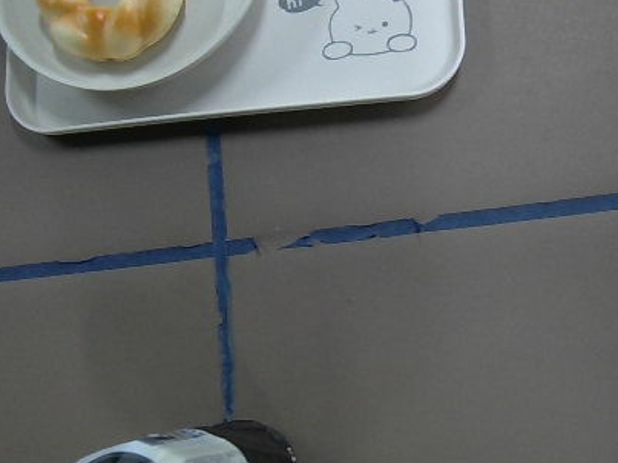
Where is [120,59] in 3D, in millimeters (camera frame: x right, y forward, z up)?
(-124, 477, 113)

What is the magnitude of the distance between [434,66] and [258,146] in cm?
12.2

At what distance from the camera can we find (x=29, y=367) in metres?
0.463

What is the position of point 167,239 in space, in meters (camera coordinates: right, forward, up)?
(-0.092, 0.464, -0.006)

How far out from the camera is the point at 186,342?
1.465 ft

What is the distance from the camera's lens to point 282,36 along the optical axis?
0.478 metres

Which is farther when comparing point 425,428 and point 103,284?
point 103,284

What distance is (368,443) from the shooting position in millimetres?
411

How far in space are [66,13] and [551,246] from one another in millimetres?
343

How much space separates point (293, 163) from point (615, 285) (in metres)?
0.208

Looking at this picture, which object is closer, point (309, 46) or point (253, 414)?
point (253, 414)

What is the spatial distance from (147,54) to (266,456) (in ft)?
0.912

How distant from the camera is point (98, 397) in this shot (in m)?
0.449

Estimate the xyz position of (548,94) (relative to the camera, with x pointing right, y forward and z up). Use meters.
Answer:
(0.146, 0.437, 0.083)

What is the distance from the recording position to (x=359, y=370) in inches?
16.61

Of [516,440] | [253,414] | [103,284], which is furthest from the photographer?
[103,284]

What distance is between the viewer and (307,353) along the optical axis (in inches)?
16.93

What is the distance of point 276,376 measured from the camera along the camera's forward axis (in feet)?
1.412

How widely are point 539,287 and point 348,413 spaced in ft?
0.442

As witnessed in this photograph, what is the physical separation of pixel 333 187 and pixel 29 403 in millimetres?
241

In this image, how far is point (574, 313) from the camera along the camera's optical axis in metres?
0.406

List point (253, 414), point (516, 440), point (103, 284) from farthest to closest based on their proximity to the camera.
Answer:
point (103, 284), point (253, 414), point (516, 440)

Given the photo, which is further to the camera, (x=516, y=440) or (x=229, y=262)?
(x=229, y=262)
